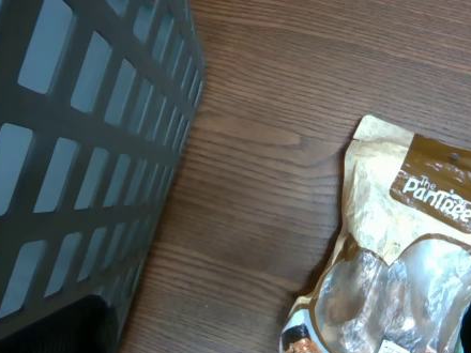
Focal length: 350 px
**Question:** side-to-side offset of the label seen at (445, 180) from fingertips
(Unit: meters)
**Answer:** 0.128 m to the right

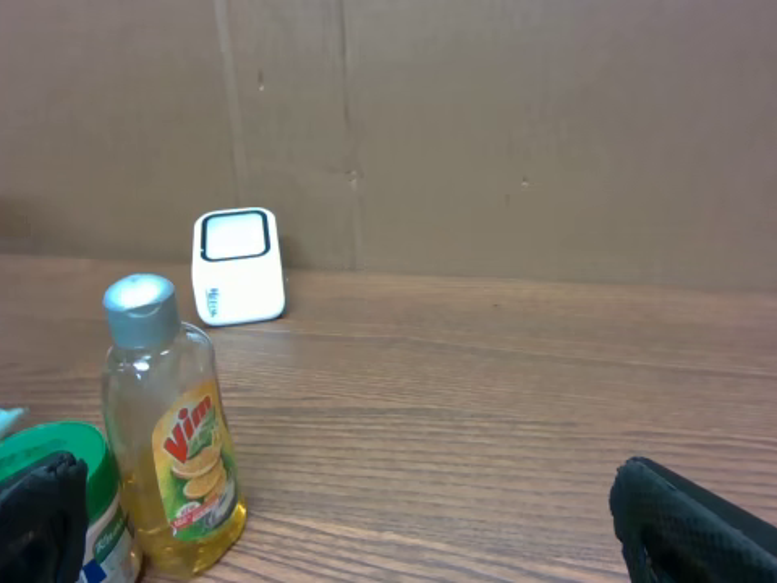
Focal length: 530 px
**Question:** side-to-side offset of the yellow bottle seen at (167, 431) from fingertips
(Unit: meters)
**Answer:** 0.093 m to the left

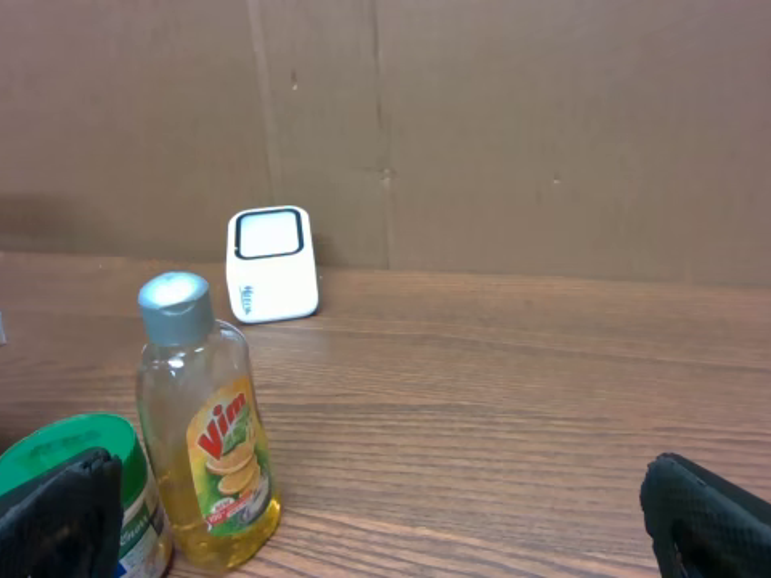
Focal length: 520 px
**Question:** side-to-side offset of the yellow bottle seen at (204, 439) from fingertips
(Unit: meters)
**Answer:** 0.093 m to the left

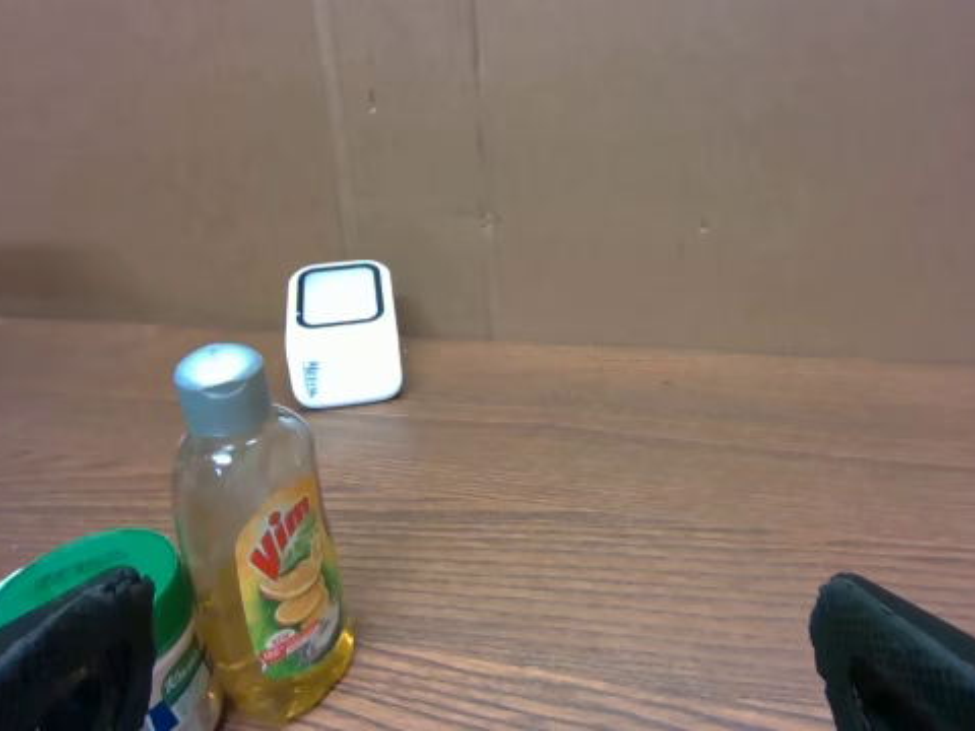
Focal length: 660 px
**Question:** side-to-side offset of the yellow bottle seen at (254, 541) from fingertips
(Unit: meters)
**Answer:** 0.093 m to the left

